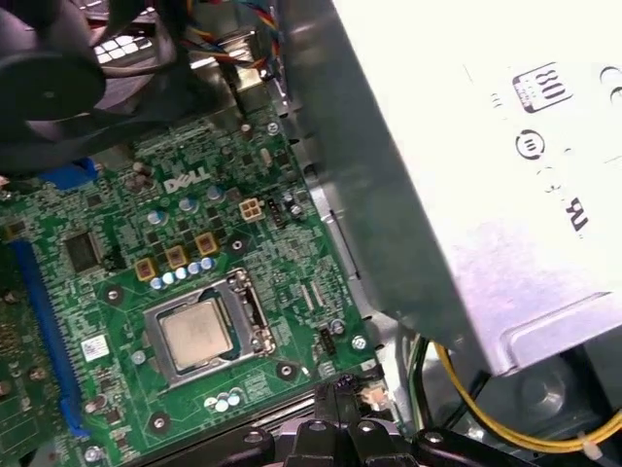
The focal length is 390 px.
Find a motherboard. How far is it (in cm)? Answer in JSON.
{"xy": [178, 301], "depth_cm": 21.2}
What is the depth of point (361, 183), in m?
0.128
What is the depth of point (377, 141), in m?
0.091
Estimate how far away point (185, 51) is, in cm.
13.9
